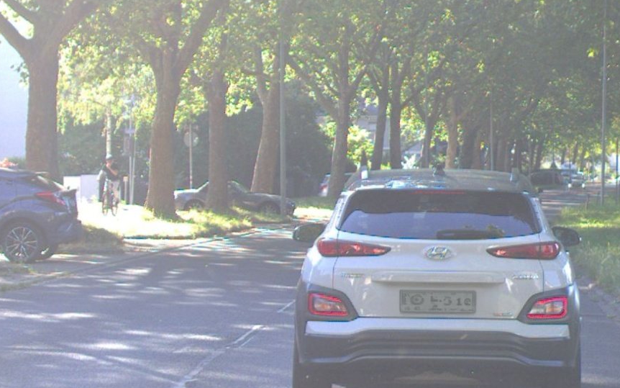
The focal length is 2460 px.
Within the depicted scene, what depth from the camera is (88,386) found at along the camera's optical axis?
17660 mm

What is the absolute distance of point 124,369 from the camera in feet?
63.1

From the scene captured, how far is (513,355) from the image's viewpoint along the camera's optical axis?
1437 centimetres

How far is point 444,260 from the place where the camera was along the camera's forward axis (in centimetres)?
1451

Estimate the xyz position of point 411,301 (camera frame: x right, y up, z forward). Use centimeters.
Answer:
(58, -62, 1427)

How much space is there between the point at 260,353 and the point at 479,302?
6671mm

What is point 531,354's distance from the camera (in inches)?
567

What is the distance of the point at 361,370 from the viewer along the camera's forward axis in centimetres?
1457

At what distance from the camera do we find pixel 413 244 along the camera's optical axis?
577 inches

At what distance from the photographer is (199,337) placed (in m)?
23.0

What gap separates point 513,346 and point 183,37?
48001mm

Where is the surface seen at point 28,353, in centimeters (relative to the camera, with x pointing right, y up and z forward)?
(-235, -132, 2069)

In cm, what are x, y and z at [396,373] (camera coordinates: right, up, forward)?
(51, -104, 1440)

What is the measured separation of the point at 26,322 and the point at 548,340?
1149 centimetres

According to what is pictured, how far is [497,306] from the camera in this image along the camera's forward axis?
14.5 meters
